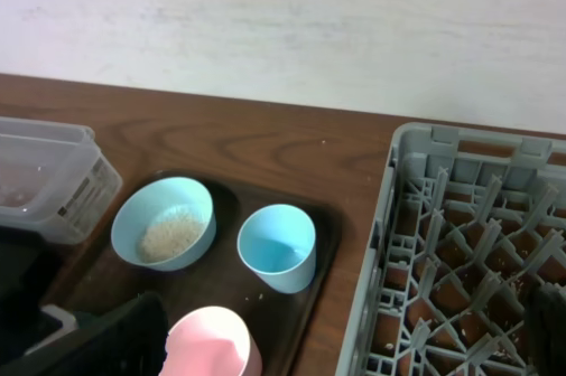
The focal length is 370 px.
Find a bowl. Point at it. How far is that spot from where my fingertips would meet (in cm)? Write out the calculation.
Where the fingertips would meet: pixel (337, 321), depth ≈ 9.5 cm
Bowl: pixel (174, 196), depth ≈ 46.9 cm
Forward = object depth - fingertip depth = 46.9 - 9.5 = 37.4 cm
Right of the fingertips ≈ -21.2 cm
Down from the fingertips ≈ -2.4 cm
Straight-line distance = sqrt(forward^2 + right^2 + down^2) = sqrt(37.4^2 + (-21.2)^2 + (-2.4)^2) = 43.1 cm
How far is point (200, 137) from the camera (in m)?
0.573
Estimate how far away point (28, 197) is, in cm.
51.6
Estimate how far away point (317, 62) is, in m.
0.518
